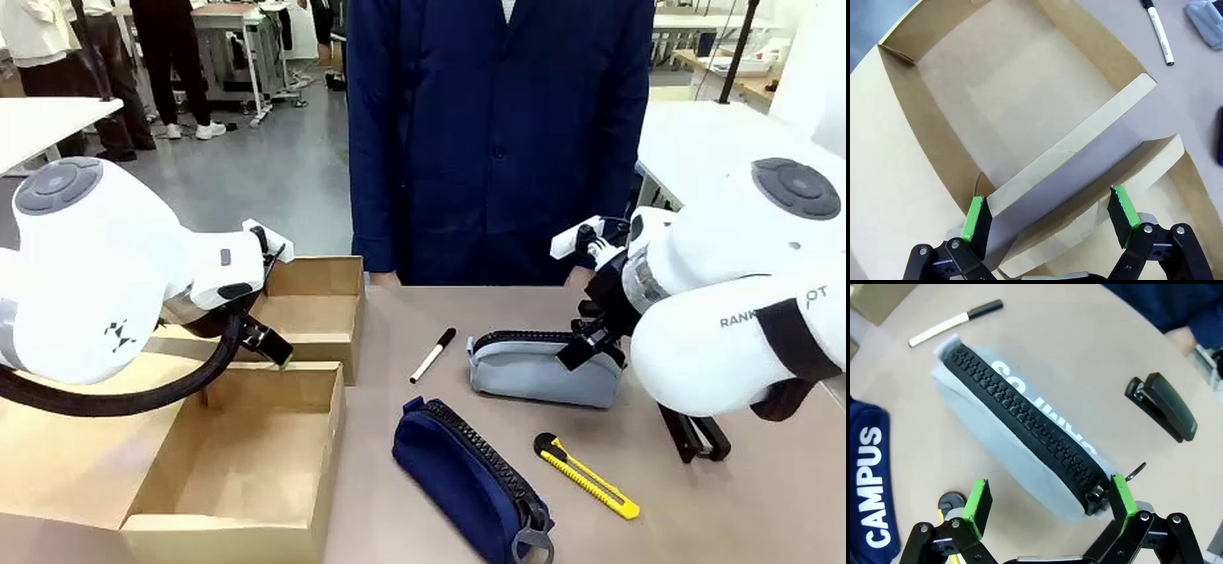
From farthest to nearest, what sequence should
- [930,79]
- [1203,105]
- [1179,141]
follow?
[930,79] > [1203,105] > [1179,141]

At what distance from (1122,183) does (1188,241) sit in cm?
7.4

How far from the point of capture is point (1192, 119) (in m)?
0.218

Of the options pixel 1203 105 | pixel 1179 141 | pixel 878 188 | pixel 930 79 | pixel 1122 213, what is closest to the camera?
pixel 1122 213

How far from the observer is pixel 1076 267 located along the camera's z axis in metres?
0.224

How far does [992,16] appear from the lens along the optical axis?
0.842 ft

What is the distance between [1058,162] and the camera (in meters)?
0.147

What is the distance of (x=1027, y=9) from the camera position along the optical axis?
250mm

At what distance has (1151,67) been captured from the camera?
22.8cm

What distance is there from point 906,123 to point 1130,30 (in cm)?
28.3

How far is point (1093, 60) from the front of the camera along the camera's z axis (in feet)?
0.749

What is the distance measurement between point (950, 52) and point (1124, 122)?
0.810 ft

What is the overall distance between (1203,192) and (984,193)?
22.0 cm

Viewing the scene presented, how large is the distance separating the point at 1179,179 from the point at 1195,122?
0.278 feet

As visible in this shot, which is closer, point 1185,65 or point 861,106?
point 861,106

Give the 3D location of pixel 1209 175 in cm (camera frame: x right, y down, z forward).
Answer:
(23.0, 4.3, 21.1)

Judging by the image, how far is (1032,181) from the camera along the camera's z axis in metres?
0.149

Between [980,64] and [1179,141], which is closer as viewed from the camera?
[1179,141]

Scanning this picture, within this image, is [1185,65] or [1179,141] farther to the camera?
[1185,65]

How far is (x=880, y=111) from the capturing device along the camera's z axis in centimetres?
17.5

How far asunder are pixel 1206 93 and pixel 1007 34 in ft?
0.928

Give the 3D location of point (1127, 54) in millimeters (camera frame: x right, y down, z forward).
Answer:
(77, -74, 156)

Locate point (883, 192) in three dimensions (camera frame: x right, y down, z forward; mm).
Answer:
(-148, 48, 164)
